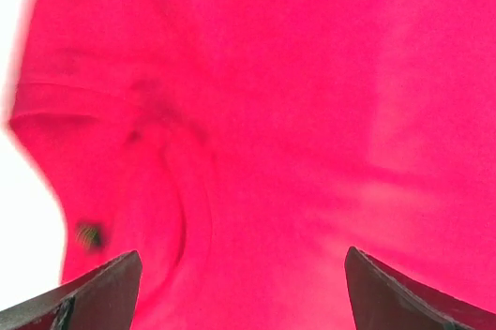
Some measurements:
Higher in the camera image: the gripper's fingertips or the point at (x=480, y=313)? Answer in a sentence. The gripper's fingertips are higher in the camera image.
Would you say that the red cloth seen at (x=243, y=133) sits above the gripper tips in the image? Yes.
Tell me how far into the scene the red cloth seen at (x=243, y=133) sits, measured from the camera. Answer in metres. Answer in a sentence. The camera is separated from the red cloth by 0.237 m.
